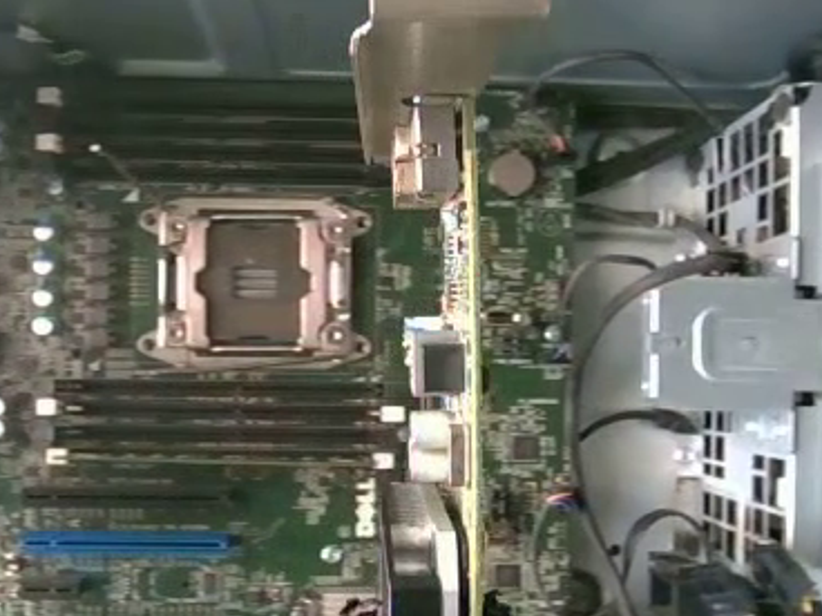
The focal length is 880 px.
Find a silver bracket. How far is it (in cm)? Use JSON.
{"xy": [731, 342], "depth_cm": 31.9}
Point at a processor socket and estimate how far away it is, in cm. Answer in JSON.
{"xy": [253, 282], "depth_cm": 39.1}
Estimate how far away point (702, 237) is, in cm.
40.0
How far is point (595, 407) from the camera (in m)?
0.405
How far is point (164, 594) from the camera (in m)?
0.392
